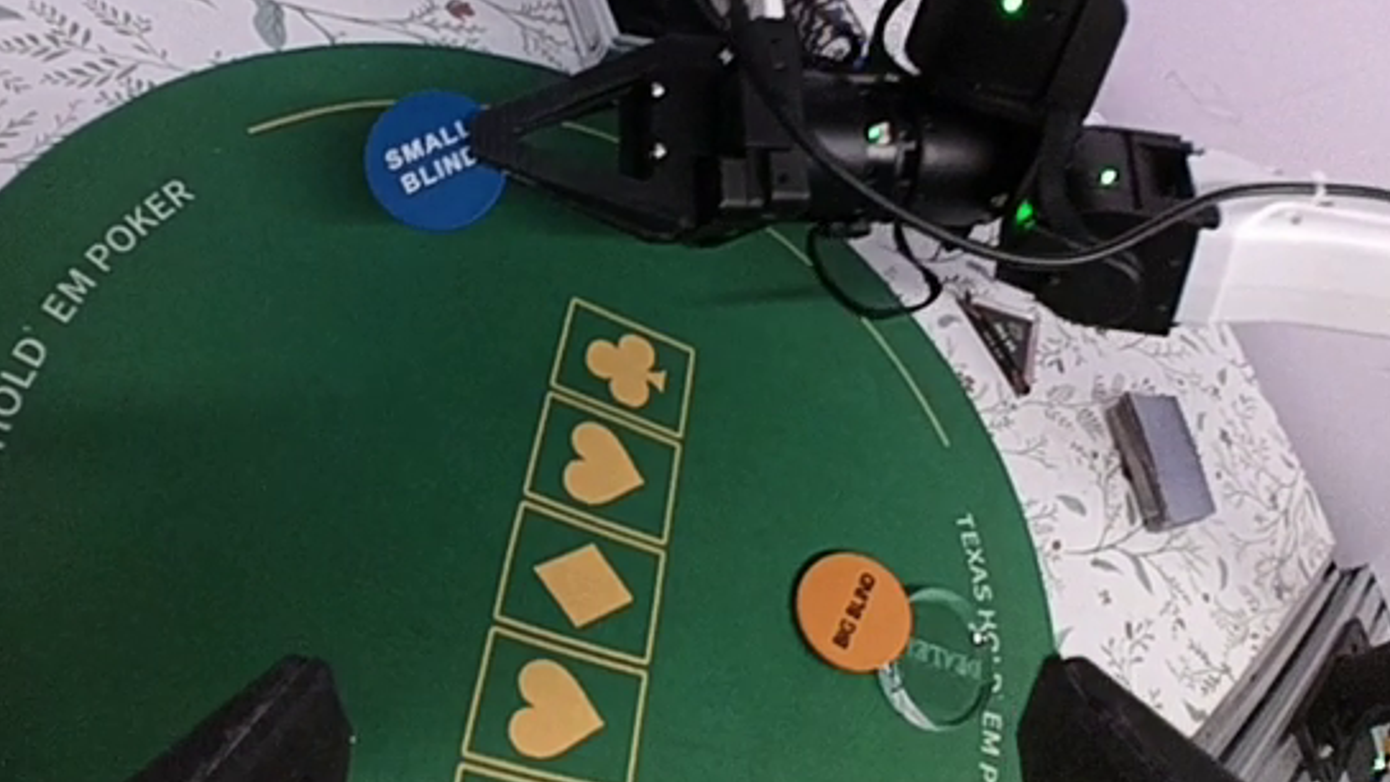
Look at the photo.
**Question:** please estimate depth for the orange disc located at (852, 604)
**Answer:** 31.9 cm

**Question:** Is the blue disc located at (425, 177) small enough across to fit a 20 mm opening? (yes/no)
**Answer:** No

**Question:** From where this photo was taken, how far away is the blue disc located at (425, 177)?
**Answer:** 28.4 cm

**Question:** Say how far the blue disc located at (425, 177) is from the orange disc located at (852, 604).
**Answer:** 22.5 cm

